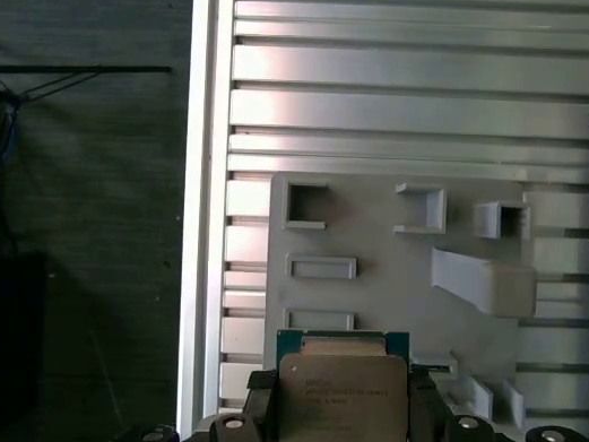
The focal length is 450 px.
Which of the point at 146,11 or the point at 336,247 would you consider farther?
the point at 146,11

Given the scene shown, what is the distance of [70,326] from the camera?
1265mm

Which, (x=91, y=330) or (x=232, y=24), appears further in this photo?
(x=91, y=330)

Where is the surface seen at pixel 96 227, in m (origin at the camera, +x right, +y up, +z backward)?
(-0.549, -0.018, -1.268)

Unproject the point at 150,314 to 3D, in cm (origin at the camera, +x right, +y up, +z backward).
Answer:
(-39.4, -25.8, -125.6)

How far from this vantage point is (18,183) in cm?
128.2

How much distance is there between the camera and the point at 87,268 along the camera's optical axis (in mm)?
1266

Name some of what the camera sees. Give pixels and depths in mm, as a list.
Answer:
- cpu [341,404]: 149 mm

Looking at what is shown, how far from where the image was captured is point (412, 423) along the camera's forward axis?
0.475 ft

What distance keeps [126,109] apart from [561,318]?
1204mm

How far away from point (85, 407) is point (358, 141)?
4.029ft

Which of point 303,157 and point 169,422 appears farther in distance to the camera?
point 169,422

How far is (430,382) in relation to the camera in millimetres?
143

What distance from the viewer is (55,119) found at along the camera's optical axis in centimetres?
128.2

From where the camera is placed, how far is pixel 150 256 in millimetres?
1258

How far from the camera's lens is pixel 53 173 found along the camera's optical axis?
1279 mm

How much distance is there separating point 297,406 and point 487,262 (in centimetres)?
15.4

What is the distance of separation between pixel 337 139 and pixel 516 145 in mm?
158
